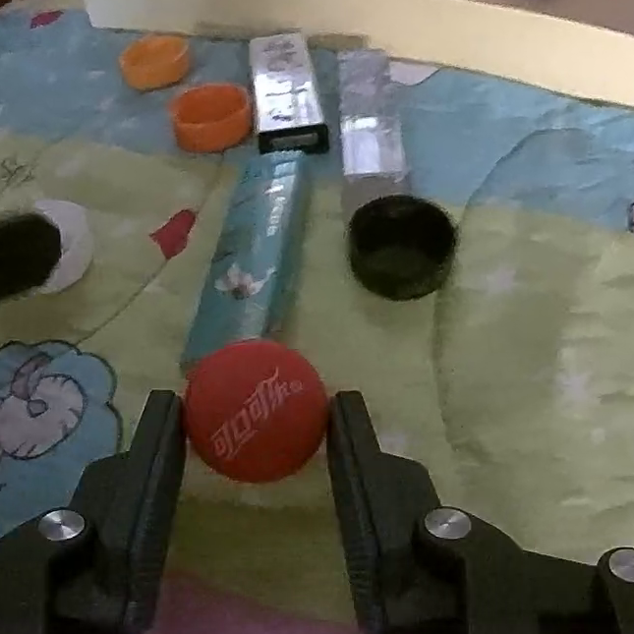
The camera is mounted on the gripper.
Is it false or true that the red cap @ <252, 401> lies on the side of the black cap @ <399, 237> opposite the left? false
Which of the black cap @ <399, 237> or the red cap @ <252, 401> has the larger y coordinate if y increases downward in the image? the red cap
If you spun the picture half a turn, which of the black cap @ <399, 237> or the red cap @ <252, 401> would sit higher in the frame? the red cap
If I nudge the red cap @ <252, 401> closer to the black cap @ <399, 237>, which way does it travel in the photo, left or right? right
